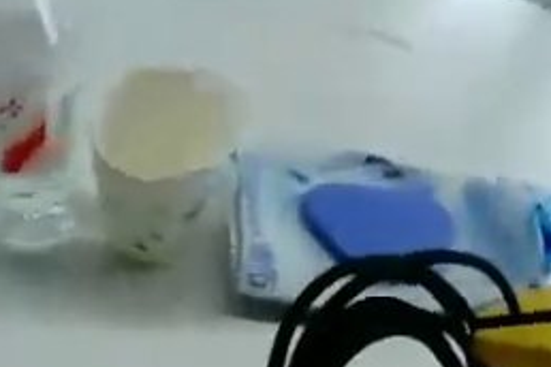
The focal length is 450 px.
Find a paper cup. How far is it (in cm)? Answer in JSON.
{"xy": [165, 141], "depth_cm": 18.3}
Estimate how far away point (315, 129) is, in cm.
33.9
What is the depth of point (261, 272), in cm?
23.0
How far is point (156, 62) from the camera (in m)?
0.337
